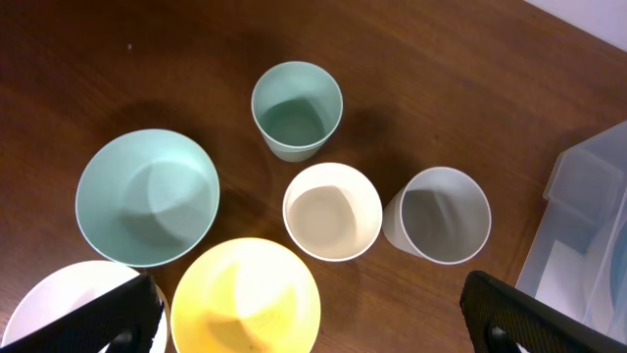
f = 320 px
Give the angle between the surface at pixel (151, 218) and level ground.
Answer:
4°
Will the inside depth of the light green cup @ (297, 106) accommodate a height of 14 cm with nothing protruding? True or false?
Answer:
false
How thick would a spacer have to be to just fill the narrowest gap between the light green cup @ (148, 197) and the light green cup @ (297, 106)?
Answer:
5 cm
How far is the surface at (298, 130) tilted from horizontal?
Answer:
3°
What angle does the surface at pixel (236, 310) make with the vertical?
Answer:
86°
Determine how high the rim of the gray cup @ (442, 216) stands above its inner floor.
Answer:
8 cm
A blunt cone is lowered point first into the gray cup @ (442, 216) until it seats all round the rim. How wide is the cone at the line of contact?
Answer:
7 cm
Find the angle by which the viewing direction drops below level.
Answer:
75°
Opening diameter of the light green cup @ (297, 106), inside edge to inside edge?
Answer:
7 cm
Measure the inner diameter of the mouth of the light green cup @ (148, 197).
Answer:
11 cm
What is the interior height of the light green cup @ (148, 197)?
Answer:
4 cm
